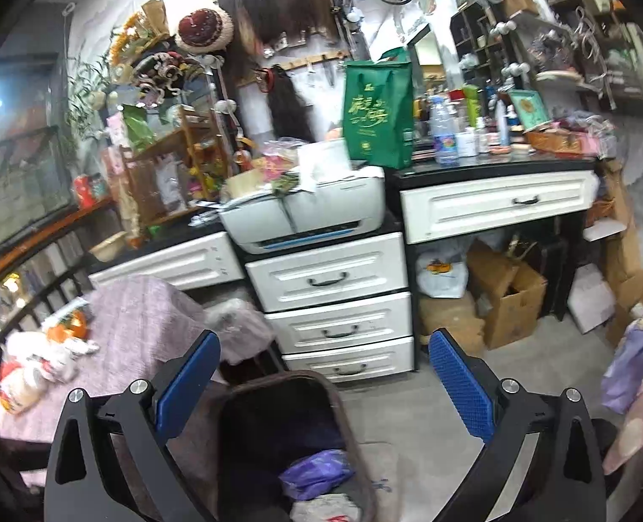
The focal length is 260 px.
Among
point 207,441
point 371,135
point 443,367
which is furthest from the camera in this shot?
point 371,135

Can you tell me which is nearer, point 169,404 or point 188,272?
point 169,404

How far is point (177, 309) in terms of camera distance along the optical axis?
0.386 m

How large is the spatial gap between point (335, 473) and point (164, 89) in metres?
1.392

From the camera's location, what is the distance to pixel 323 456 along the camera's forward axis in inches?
18.56

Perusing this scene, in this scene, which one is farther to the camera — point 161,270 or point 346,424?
point 161,270

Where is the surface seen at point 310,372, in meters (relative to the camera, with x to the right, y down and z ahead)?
(-0.019, 0.183, 0.400)

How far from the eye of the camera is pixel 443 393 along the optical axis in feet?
2.525

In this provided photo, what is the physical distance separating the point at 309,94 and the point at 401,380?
114.8 centimetres

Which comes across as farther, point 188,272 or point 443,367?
point 188,272

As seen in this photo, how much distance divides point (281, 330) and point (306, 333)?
80mm

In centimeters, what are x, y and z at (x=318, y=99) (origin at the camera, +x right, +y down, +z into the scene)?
(-1.4, -62.1, 86.2)

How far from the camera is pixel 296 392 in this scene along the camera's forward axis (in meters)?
0.408

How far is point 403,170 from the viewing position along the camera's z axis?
63.3cm

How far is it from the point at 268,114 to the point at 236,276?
24.97 inches

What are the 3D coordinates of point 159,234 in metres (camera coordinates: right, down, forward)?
(-0.579, -0.092, 0.798)

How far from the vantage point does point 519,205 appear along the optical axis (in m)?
0.584

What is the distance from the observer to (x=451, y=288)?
858 mm

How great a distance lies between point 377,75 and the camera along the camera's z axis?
0.539 m

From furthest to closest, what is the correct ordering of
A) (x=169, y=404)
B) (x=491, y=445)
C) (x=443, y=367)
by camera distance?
(x=443, y=367), (x=169, y=404), (x=491, y=445)

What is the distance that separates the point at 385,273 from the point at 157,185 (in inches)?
36.92

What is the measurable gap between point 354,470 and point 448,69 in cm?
286.1

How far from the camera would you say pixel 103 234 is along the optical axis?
1.198m
